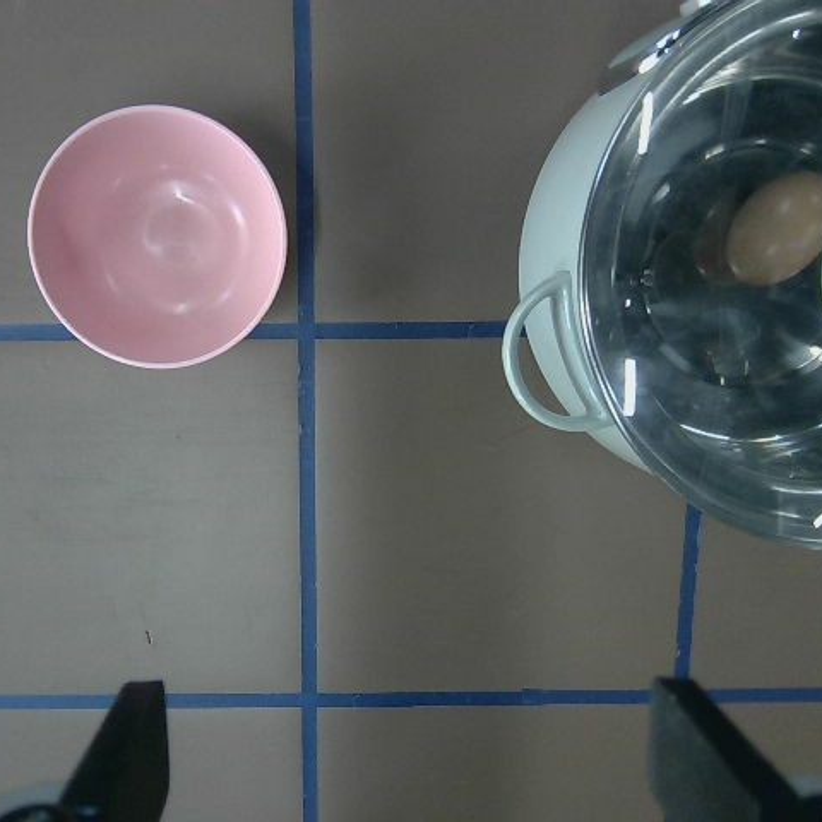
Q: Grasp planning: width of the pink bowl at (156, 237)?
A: 13.4 centimeters
